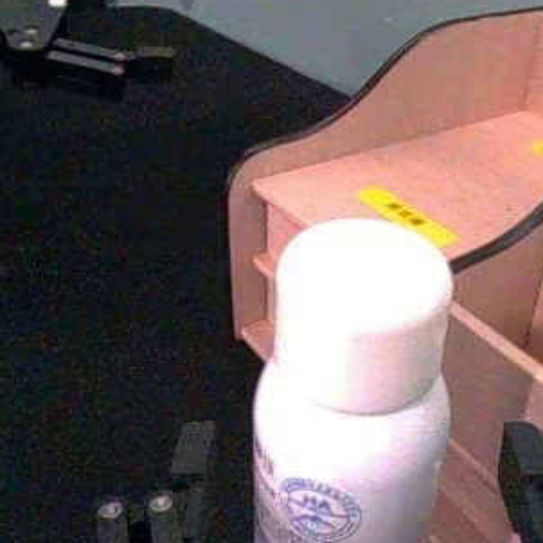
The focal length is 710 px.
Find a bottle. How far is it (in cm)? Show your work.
Position in the image: (353, 407)
Edge pixels: (254, 409), (448, 414)
Size in pixels = √((448 − 254)² + (414 − 409)²) = 194 px
Real size ≈ 4.1 cm
Distance from the camera = focal length × real size ÷ size in pixels = 710 × 4.1 ÷ 194 = 15.0 cm
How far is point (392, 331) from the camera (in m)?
0.130
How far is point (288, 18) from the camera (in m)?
0.683
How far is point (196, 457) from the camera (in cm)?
15.0
